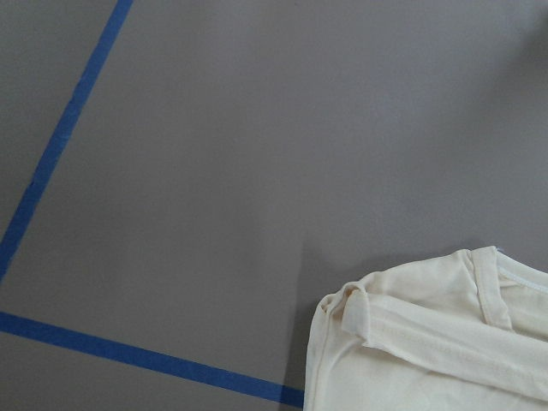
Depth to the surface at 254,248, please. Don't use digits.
Ten inches.
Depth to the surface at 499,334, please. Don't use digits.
Eleven inches.
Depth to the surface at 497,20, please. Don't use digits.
Fifteen inches.
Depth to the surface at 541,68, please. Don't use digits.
Fourteen inches.
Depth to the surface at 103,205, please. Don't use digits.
Ten inches.
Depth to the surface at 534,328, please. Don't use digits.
Eleven inches.
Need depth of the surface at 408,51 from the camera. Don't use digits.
Thirteen inches.
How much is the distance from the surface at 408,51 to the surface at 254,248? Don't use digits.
Eight inches.
